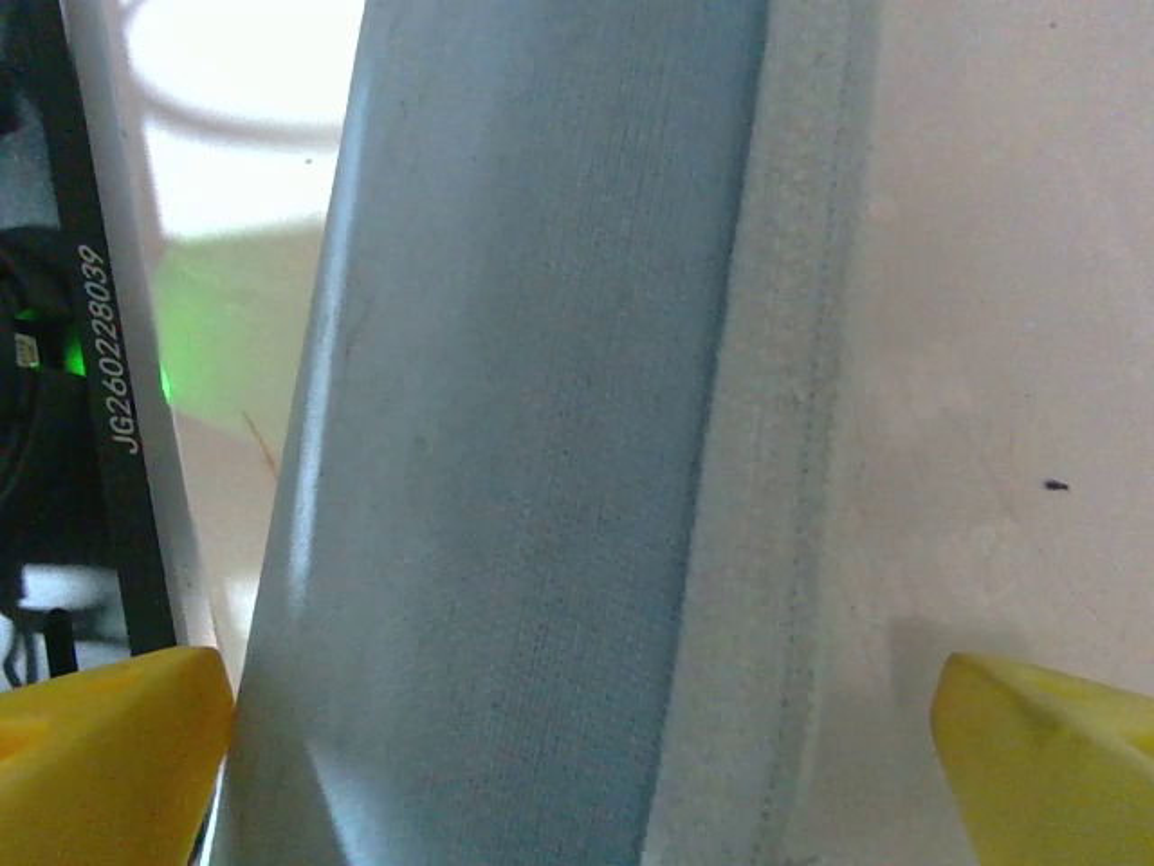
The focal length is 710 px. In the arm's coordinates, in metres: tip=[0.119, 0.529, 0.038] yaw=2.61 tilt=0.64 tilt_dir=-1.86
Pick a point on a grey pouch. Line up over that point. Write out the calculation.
Grey pouch: pixel (523, 451)
Spot straight below the gripper: (583, 686)
Gap right in the image ~ -0.003 m
Gap up in the image ~ 0.029 m
Image right, in the arm's axes = (cos(yaw), sin(yaw)) = (cos(2.61), sin(2.61)) = (-0.862, 0.507)
Image up, in the arm's axes = (-sin(yaw), cos(yaw)) = (-0.507, -0.862)
Move = gap right * image right + gap up * image up = -0.003 * (-0.862, 0.507) + 0.029 * (-0.507, -0.862) = (-0.012, -0.027) m
Target = tip + move = (0.119, 0.529) + (-0.012, -0.027) = (0.107, 0.502) m
Length of the move = sqrt((-0.012)**2 + (-0.027)**2) = 0.030 m
Lined up before moving (within 0.02 m)? 0.030 >= 0.02, so no
